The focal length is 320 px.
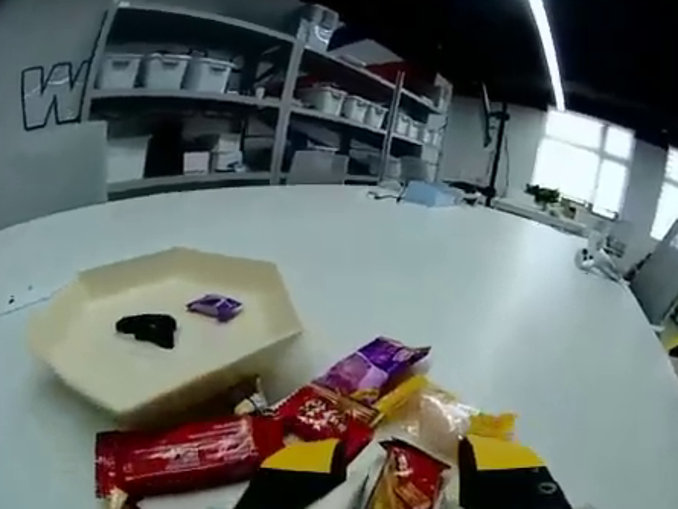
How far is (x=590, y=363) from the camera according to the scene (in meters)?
0.216

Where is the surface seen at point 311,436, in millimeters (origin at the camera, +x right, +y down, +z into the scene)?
(-16, 83, 132)

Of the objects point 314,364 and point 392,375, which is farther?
point 314,364

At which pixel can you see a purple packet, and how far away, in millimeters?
(374,366), 174 millimeters

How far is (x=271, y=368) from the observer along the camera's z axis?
0.174 m

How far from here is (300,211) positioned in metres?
0.720

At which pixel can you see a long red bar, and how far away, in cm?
(177, 456), 10.2 cm

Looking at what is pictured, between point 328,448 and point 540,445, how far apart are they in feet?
0.427

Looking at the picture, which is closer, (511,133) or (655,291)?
(655,291)

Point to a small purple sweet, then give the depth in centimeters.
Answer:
[215,305], 23.2 centimeters

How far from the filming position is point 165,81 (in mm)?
1557

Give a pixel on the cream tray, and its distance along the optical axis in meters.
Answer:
(157, 331), 0.190 meters

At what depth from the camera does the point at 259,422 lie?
12.9 centimetres

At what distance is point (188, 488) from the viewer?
98 mm

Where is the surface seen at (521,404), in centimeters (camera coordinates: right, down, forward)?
(11.7, 9.7, 16.8)

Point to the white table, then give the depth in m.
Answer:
(515,313), 0.311 m

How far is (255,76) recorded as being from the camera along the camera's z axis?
254.7 cm

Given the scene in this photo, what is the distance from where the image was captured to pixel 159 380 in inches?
6.20

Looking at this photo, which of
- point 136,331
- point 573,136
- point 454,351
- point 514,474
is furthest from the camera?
point 573,136

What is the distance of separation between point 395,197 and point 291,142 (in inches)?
89.70

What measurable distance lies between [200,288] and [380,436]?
205 mm

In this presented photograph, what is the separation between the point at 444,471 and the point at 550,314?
0.289m
